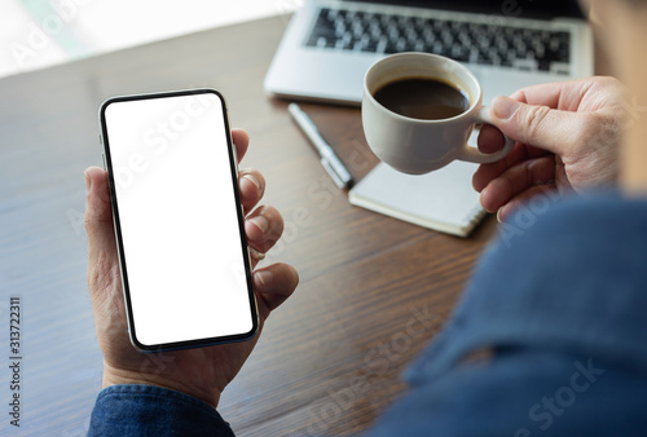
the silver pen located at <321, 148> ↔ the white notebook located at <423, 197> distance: 10 cm
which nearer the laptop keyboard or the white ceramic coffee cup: the white ceramic coffee cup
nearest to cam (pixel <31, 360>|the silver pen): pixel <31, 360>
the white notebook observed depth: 77 cm
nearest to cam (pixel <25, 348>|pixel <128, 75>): pixel <25, 348>
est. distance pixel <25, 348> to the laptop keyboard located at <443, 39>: 45 cm
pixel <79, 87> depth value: 87 cm
